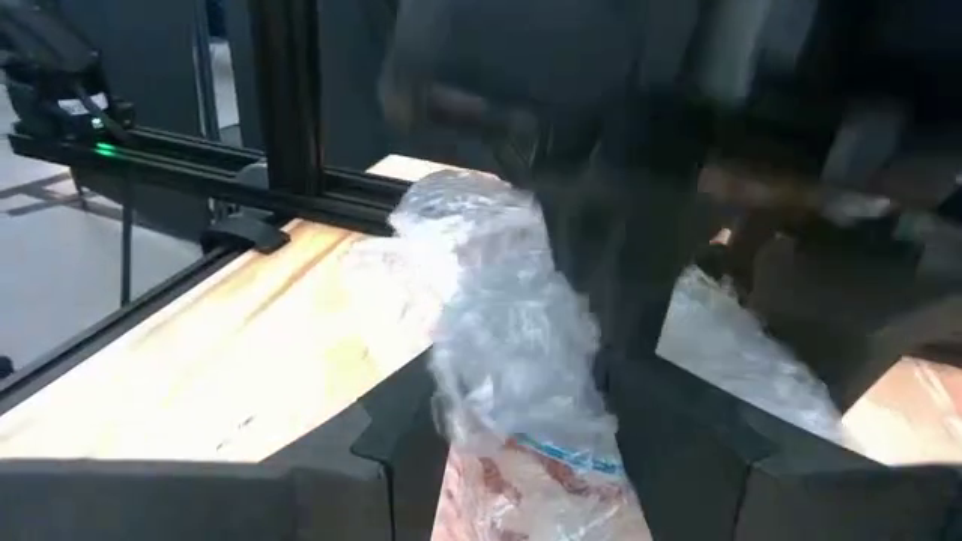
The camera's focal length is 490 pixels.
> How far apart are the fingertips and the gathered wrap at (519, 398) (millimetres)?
Something like 10 millimetres.
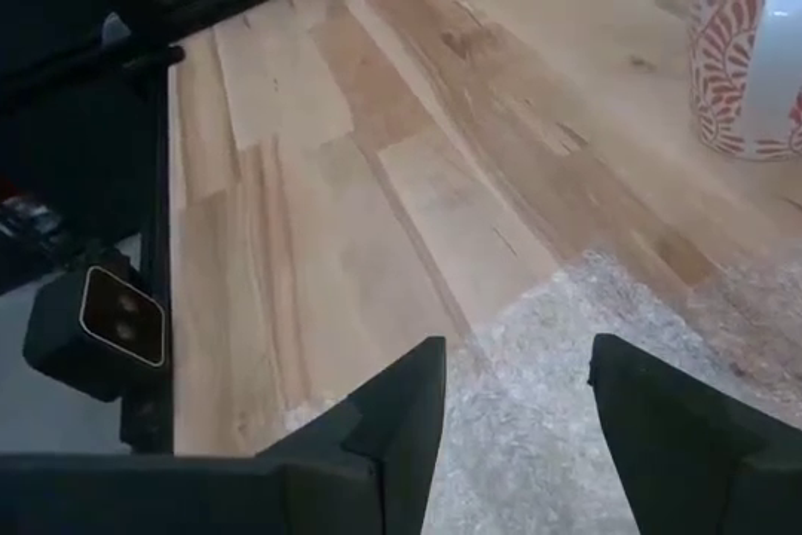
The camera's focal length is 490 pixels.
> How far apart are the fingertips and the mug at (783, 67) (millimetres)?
Something like 158 millimetres.
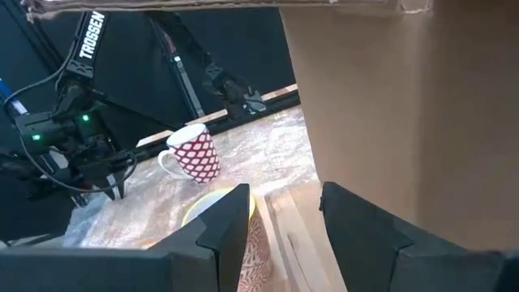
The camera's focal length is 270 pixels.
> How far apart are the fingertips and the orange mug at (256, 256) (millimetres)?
Something like 208 millimetres.
